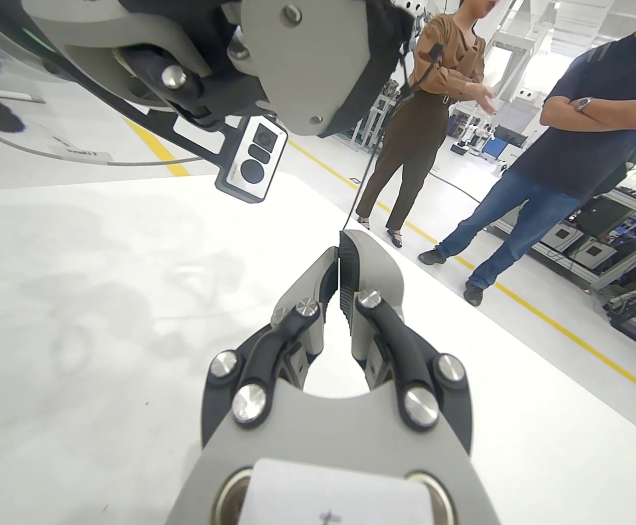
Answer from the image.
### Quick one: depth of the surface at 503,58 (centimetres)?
About 371 cm.

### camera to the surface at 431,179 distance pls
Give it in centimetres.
About 347 cm.

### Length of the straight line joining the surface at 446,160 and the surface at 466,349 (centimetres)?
About 525 cm.

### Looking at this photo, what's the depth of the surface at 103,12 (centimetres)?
About 7 cm.

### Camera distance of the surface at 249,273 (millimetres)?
About 302 mm.

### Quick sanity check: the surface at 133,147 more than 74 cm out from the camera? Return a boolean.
True

